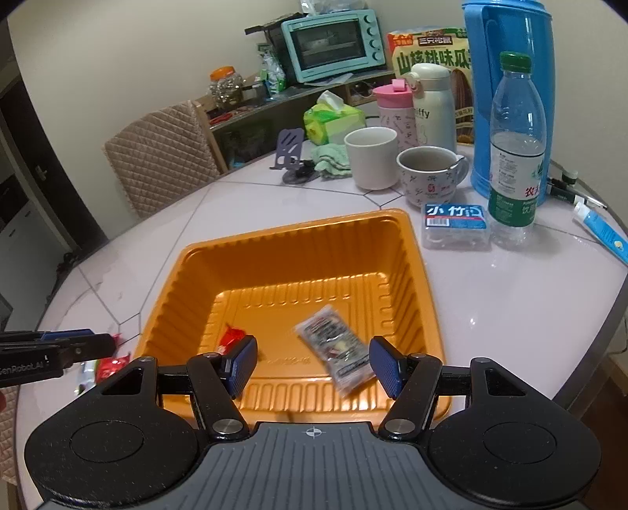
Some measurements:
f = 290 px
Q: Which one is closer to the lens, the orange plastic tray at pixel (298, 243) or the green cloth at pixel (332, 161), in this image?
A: The orange plastic tray.
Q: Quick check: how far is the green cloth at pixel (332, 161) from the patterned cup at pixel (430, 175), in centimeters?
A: 21.8 cm
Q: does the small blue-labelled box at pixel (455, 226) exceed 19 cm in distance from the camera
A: yes
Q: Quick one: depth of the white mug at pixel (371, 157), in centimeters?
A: Somewhere near 41.2 cm.
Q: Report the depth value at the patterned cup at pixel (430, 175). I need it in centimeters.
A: It's roughly 34.0 cm from the lens.
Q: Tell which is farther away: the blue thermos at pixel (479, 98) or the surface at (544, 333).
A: The blue thermos at pixel (479, 98) is more distant.
